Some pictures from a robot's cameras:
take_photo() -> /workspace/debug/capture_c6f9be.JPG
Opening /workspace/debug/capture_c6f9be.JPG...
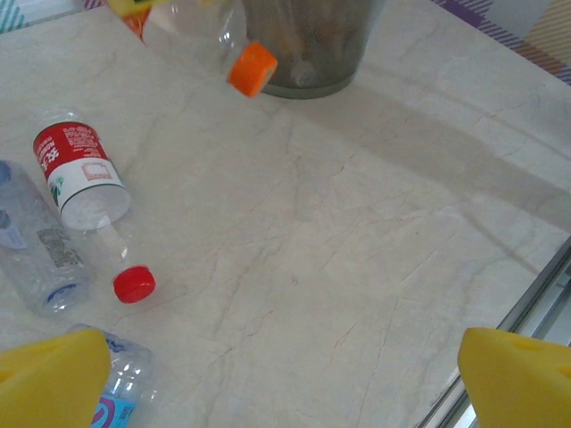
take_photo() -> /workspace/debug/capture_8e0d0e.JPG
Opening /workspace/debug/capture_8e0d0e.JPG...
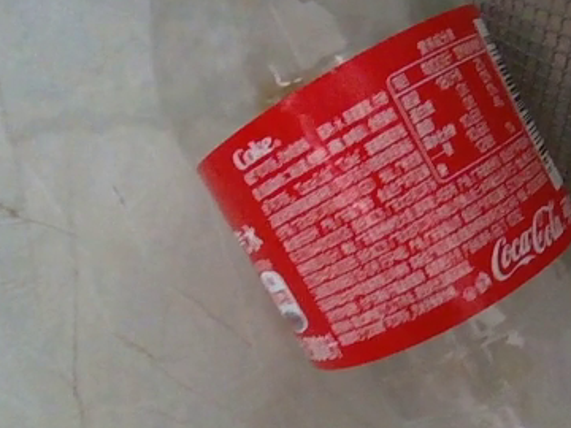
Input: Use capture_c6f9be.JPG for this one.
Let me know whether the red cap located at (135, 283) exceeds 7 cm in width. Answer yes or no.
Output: no
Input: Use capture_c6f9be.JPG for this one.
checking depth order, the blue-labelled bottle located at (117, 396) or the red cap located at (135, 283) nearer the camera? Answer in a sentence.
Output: Looking at the blue-labelled bottle located at (117, 396) and the red cap located at (135, 283), what sits nearer the lens is the blue-labelled bottle.
